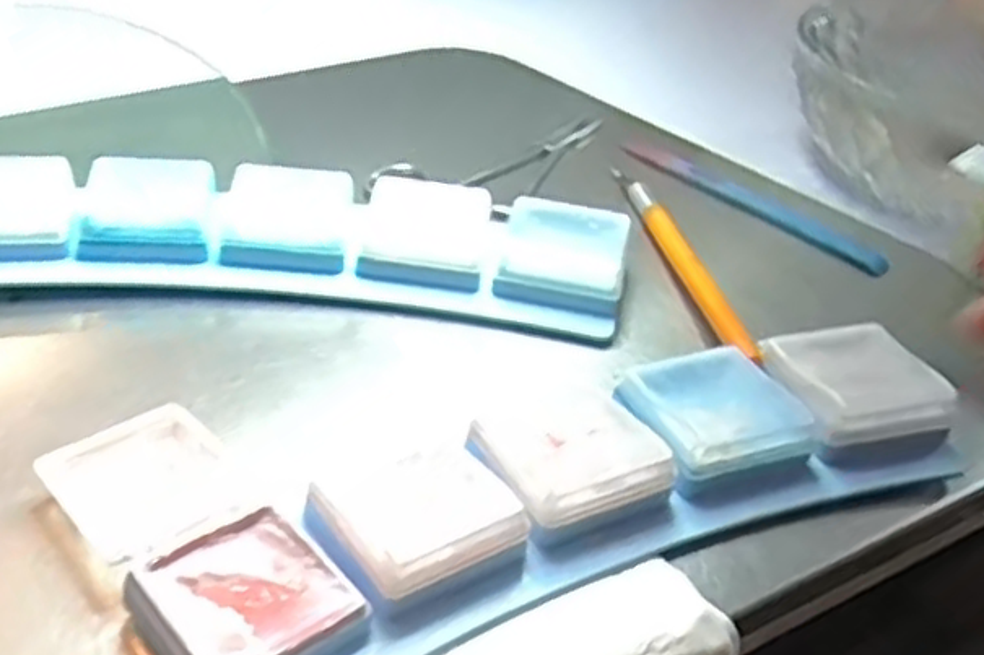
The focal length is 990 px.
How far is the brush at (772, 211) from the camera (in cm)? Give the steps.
Edges: (632, 145), (888, 271)
Real span across the view ~ 11.0 cm
Span in pixels = sqrt((888 - 632)**2 + (271 - 145)**2) = 285 px
Distance from the camera = focal length * real span / span in pixels = 990 * 11.0 / 285 = 38.2 cm
